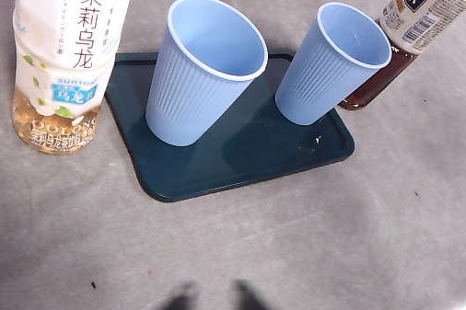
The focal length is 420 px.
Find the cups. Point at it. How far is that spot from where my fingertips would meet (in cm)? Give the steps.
Where the fingertips would meet: at (218, 294), depth ~ 12.3 cm
Cups: at (204, 69), depth ~ 29.4 cm
Forward = object depth - fingertip depth = 29.4 - 12.3 = 17.1 cm
Right of the fingertips ~ -0.8 cm
Down from the fingertips ~ -11.7 cm
Distance = sqrt(forward**2 + right**2 + down**2) = sqrt(17.1**2 + (-0.8)**2 + (-11.7)**2) = 20.7 cm
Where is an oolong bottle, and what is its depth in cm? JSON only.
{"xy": [65, 56], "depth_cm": 24.9}
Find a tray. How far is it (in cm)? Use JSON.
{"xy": [254, 146], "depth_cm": 43.0}
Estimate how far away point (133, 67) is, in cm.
41.4
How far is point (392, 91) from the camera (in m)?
0.598
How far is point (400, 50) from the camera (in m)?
0.449
